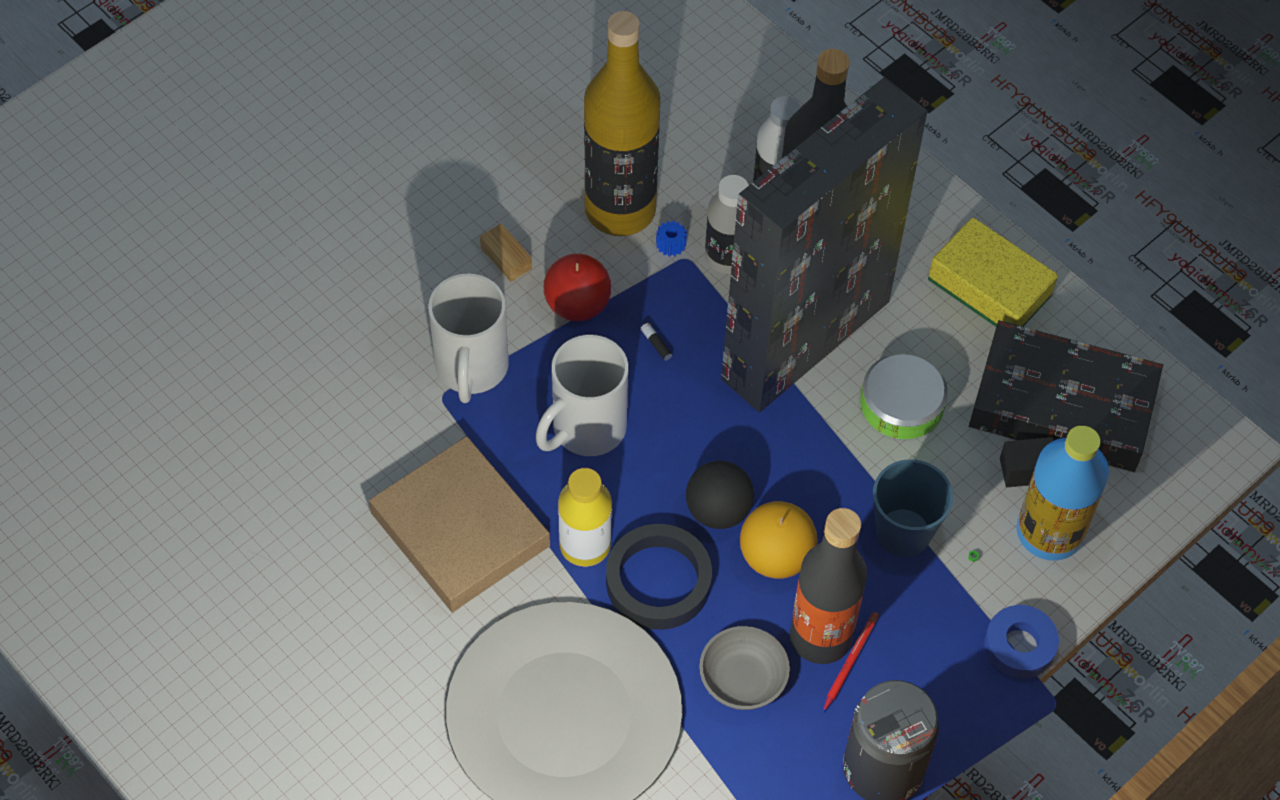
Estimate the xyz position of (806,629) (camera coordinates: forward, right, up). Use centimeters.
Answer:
(215.8, 15.4, -21.3)

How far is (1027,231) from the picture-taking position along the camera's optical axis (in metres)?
3.205

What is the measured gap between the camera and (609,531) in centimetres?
222.8

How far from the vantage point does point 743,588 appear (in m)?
2.247

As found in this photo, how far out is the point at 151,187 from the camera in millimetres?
2476

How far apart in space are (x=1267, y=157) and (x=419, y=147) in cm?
136.0

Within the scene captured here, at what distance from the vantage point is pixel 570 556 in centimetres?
224.7

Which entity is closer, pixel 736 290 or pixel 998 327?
pixel 736 290

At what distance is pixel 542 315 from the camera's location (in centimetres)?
240.2

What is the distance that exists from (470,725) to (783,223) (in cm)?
54.6

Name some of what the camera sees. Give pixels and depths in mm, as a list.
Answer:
- can [903, 396]: 2319 mm
- sponge [992, 275]: 2389 mm

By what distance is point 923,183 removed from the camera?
249.5 centimetres

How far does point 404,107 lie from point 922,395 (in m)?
0.659

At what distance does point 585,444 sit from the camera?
2.298m

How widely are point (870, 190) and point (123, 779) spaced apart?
87.7cm

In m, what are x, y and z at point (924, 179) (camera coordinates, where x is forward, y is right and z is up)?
(2.498, 0.305, 0.236)

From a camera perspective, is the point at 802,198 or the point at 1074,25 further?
the point at 1074,25

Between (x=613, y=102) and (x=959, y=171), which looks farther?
(x=959, y=171)
